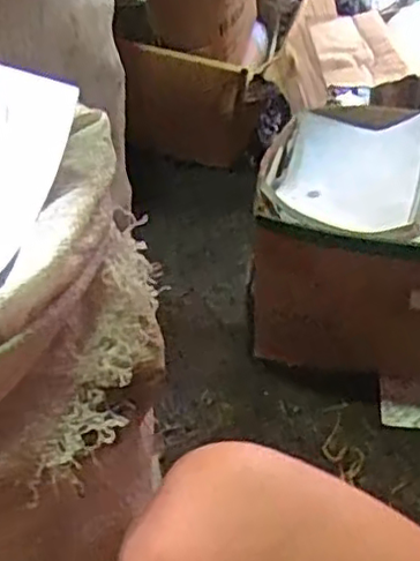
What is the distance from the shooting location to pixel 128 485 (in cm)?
52.3

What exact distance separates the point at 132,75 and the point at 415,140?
1.325 feet

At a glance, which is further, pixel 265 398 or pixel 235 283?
pixel 235 283

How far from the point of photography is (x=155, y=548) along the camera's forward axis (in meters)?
0.34

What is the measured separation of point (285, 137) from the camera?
1.00 m

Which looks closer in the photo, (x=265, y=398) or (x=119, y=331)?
(x=119, y=331)

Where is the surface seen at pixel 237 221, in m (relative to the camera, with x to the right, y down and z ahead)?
(0.045, -0.097, 1.245)

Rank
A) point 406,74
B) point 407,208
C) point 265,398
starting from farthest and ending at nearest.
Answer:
point 406,74 → point 265,398 → point 407,208

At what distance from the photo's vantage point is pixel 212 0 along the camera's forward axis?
1.28m

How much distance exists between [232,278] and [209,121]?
0.30 m

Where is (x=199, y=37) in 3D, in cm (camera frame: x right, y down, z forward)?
(-1.8, -42.0, 132.6)

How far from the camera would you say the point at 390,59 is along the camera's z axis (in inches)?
43.49

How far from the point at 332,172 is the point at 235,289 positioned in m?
0.25

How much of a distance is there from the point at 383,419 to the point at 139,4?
62.8cm

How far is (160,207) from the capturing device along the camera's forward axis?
126.4 centimetres

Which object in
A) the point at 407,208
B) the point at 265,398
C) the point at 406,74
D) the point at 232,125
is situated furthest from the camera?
the point at 232,125

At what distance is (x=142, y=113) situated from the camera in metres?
1.13

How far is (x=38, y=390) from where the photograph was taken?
0.39 m

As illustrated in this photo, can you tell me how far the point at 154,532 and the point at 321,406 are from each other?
0.64m

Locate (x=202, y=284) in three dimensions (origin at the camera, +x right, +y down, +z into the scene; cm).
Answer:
(-1.1, 0.6, 113.1)

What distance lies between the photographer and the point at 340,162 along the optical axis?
97.9 cm

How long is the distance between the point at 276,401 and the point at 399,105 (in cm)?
43.6

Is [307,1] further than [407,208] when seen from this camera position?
Yes
